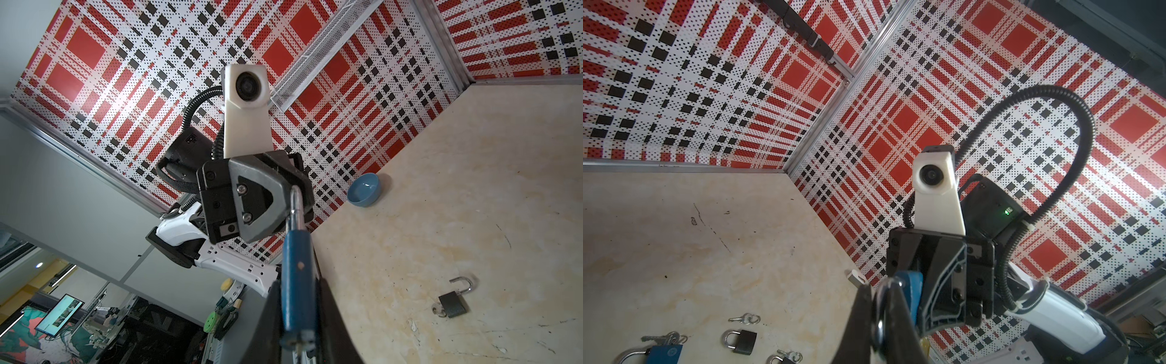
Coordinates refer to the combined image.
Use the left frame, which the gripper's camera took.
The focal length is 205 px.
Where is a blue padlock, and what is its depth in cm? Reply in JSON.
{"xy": [298, 277], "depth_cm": 7.5}
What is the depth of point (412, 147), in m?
0.667
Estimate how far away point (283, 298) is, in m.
0.073
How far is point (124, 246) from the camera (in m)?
0.788
